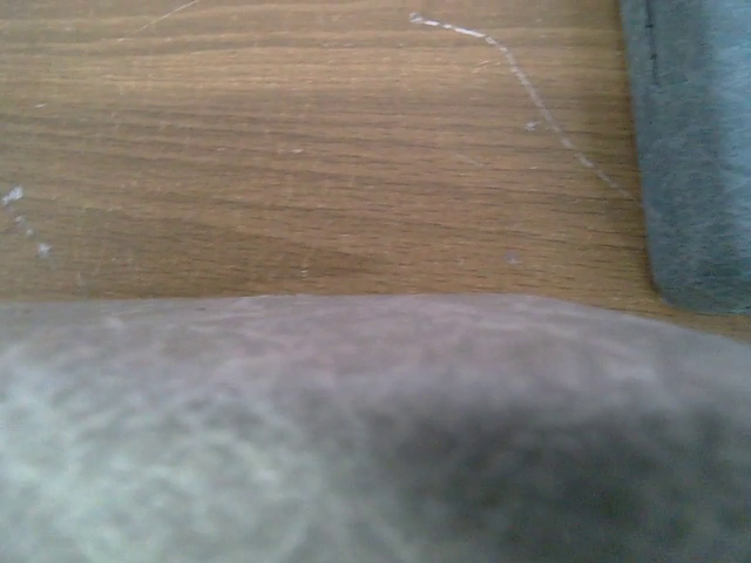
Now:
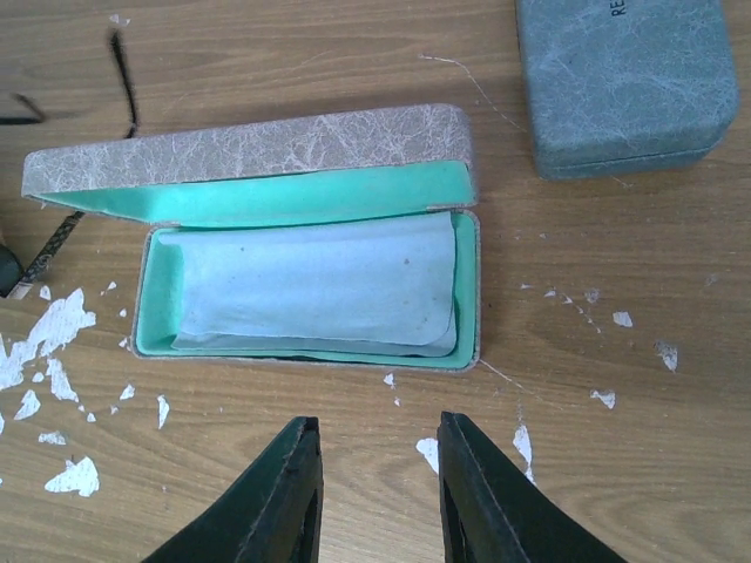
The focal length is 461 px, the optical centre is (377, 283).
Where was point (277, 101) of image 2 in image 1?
[121, 84]
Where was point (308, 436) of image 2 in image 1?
on the gripper
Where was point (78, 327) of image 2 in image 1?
out of view
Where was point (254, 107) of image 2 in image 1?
[72, 92]
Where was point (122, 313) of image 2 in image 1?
out of view
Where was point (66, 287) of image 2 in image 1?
out of view
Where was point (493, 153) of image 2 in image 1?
[564, 236]
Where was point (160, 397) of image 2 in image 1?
out of view
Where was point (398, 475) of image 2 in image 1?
out of view
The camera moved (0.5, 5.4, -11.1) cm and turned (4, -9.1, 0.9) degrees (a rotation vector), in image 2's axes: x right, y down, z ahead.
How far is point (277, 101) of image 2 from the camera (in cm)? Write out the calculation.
Same point in image 1: (121, 84)
Lens distortion: small
Corrected for the turn = (121, 84) rotated by (-4, 9.1, -0.9) degrees = (212, 136)
Parallax in x = 212 - 277 = -65 px
Pixels from centre = 212 - 377 = -165 px
Depth = (focal length · move right - pixels from centre · move ahead) / parallax = (461 · 0.5 - (-165) · (-11.1)) / (-65) = (230.5 - 1831.5) / (-65) = -1601 / (-65) = 24.6 cm
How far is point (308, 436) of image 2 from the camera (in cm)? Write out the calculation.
Same point in image 1: it moves with the camera, so can't triangulate
Depth by eye ≈ 8.8 cm
